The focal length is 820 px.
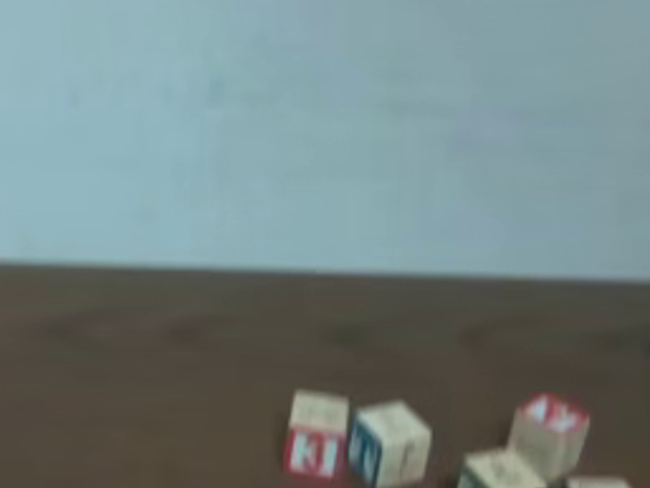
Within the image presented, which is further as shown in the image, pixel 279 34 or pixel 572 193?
pixel 572 193

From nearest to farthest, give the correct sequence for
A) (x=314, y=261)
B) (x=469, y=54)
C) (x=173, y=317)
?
1. (x=173, y=317)
2. (x=469, y=54)
3. (x=314, y=261)

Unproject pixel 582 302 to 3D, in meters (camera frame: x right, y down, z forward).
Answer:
(0.199, 0.046, 0.678)

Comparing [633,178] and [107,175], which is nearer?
[107,175]

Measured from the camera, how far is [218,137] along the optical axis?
0.597 m

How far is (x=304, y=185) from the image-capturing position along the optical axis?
0.628m

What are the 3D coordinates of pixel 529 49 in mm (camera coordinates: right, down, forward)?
(145, -141, 619)

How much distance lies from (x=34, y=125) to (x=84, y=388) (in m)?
0.203

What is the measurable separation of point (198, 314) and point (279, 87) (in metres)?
0.173

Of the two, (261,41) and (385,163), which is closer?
(261,41)

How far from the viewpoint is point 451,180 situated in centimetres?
65.2

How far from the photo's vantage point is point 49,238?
603mm

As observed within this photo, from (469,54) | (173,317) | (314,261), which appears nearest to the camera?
(173,317)

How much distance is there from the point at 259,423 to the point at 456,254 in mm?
271

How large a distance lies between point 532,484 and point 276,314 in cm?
23.6

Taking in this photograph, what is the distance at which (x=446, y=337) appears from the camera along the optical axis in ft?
1.952

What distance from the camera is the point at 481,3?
23.53 inches

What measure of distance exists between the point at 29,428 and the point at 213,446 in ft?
0.335

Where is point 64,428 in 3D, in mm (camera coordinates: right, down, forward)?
(-144, 102, 439)

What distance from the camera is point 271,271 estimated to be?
0.653 m

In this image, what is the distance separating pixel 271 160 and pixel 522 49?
7.79 inches

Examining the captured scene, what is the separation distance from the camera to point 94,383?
0.484 m

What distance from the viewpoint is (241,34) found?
57.0 centimetres
